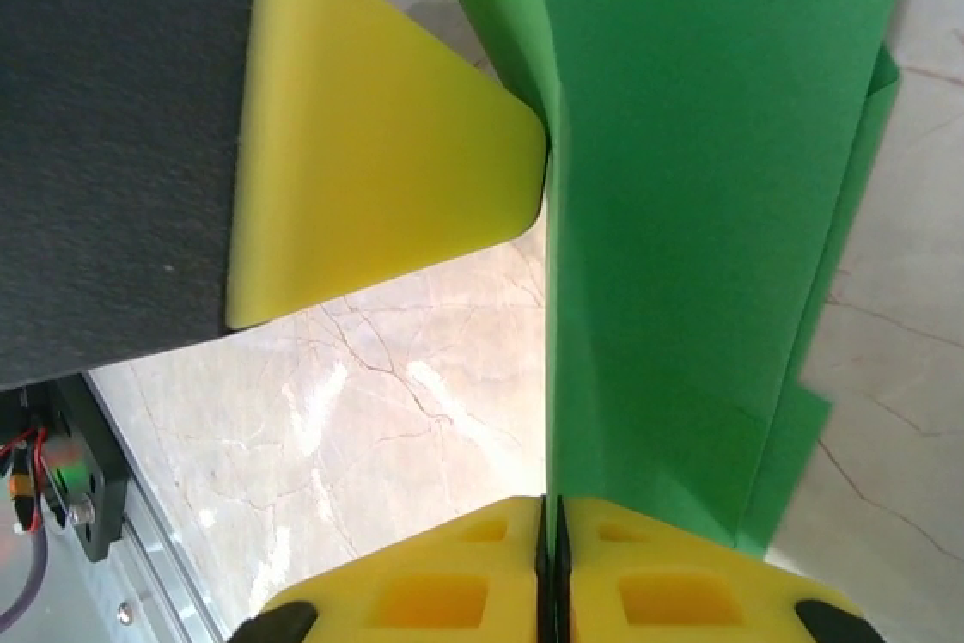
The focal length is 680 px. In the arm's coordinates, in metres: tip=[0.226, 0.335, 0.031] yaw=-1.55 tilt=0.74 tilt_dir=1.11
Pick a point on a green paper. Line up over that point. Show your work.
Green paper: at (689, 14)
Spot straight below the gripper: (612, 491)
Gap right in the image ≈ 0.013 m
Gap up in the image ≈ 0.069 m
Image right, in the arm's axes = (cos(yaw), sin(yaw)) = (cos(-1.55), sin(-1.55)) = (0.021, -1.000)
Image up, in the arm's axes = (-sin(yaw), cos(yaw)) = (1.000, 0.021)
Move = gap right · image right + gap up · image up = 0.013 · (0.021, -1.000) + 0.069 · (1.000, 0.021) = (0.069, -0.012) m
Target = tip + move = (0.226, 0.335) + (0.069, -0.012) = (0.295, 0.323) m
Length of the move = √(0.069² + (-0.012)²) = 0.070 m
Lined up before moving (within 0.02 m)? 0.070 ≥ 0.02, so no
